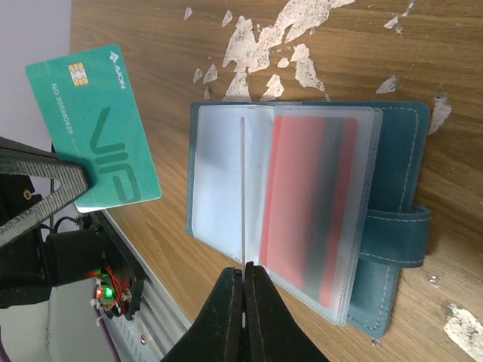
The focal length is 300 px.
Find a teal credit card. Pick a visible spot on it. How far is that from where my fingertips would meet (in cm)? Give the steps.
Where the fingertips would meet: pixel (244, 283), depth ~ 9.6 cm
Teal credit card: pixel (83, 92), depth ~ 15.6 cm
Forward = object depth - fingertip depth = 15.6 - 9.6 = 6.0 cm
Right of the fingertips ~ -8.5 cm
Down from the fingertips ~ -8.1 cm
Straight-line distance = sqrt(forward**2 + right**2 + down**2) = sqrt(6.0**2 + (-8.5)**2 + (-8.1)**2) = 13.2 cm
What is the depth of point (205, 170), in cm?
20.6
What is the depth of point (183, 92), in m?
0.241
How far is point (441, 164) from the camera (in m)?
0.114
